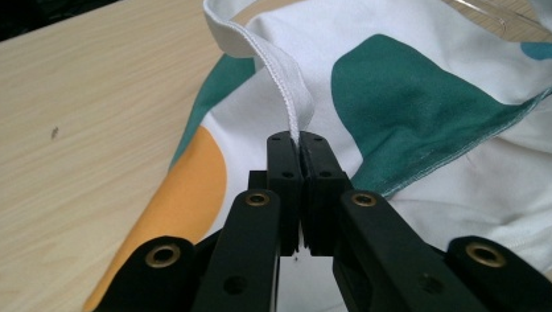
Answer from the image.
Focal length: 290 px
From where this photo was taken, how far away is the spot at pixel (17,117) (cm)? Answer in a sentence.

The z-distance from the camera to the spot at pixel (17,117) is 30.6 cm.

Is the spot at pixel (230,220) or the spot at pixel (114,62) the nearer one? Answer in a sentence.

Looking at the spot at pixel (230,220) and the spot at pixel (114,62), what sits nearer the lens is the spot at pixel (230,220).

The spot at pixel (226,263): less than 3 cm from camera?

no

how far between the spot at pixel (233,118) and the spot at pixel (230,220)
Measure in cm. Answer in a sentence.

Measured point to point, the spot at pixel (233,118) and the spot at pixel (230,220) are 15.4 cm apart.

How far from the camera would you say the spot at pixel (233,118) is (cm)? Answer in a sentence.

From the viewpoint of this photo, the spot at pixel (233,118) is 21.4 cm away.

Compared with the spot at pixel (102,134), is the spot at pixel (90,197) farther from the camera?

no

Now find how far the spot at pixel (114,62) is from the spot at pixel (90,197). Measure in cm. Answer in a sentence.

The direct distance between the spot at pixel (90,197) and the spot at pixel (114,62) works out to 18.7 cm.

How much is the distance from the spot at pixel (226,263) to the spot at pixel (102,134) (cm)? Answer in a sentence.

The distance of the spot at pixel (226,263) from the spot at pixel (102,134) is about 28.8 cm.

